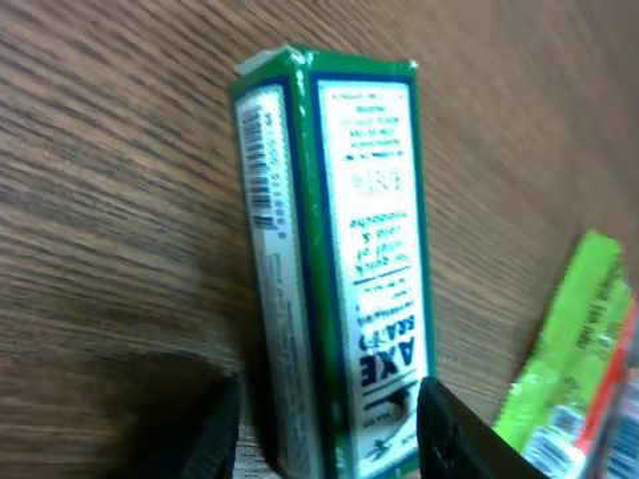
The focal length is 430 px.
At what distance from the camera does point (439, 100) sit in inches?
5.46

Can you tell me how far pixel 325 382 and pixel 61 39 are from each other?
0.078 meters

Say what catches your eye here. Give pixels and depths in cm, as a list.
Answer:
- green box [344, 200]: 8.3 cm

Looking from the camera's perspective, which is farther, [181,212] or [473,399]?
[473,399]

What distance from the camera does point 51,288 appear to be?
76 millimetres

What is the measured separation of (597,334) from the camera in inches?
7.21

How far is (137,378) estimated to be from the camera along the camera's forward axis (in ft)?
0.280

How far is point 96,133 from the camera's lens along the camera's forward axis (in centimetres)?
7.9

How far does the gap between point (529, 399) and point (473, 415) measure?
4.84 inches

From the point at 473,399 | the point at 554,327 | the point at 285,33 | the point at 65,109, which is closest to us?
the point at 65,109

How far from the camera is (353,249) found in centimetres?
8.4

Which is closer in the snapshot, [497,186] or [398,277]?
[398,277]

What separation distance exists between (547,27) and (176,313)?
0.189 meters

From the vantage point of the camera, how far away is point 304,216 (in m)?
0.080

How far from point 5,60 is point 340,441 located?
90mm

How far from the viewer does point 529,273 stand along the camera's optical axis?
182mm

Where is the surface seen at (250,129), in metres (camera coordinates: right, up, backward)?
(-0.014, 0.022, -0.086)

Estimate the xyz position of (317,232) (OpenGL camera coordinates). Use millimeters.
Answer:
(0, 1, -80)
